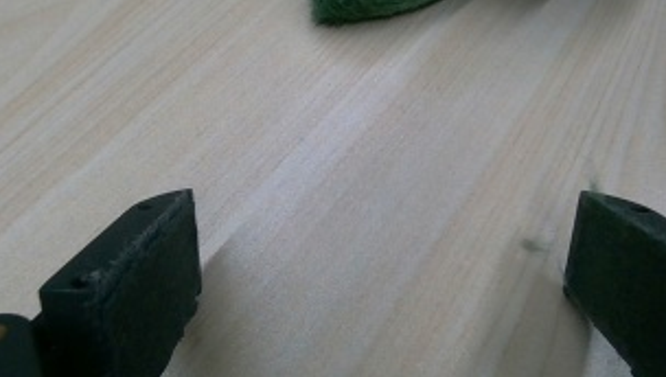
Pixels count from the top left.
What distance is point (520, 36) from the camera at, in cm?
13.8 cm
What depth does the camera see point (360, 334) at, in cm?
9.9 cm
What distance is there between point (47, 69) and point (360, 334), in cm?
11.3 cm
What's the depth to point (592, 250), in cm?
8.2 cm
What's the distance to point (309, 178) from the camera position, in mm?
117 mm
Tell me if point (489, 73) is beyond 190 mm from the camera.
no
